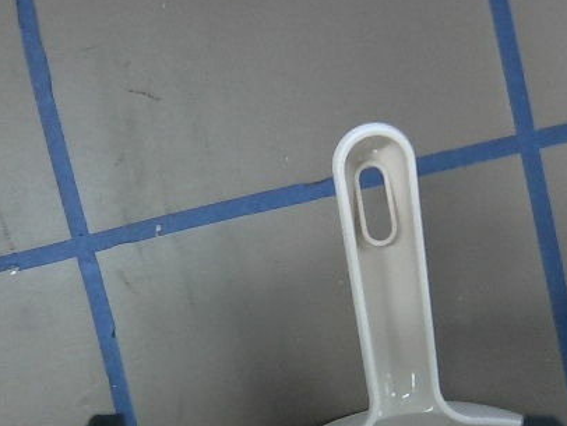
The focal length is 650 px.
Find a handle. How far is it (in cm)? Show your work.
Position in the image: (387, 267)
Opposite edges: (368, 125), (407, 413)
Apparent size = sqrt((407 - 368)**2 + (413 - 125)**2) = 291 px
Physical size ~ 15.0 cm
Distance from the camera = focal length * physical size / apparent size = 650 * 15.0 / 291 = 33.5 cm
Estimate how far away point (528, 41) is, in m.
0.33
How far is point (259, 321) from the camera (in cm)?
33.9
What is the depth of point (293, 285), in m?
0.34
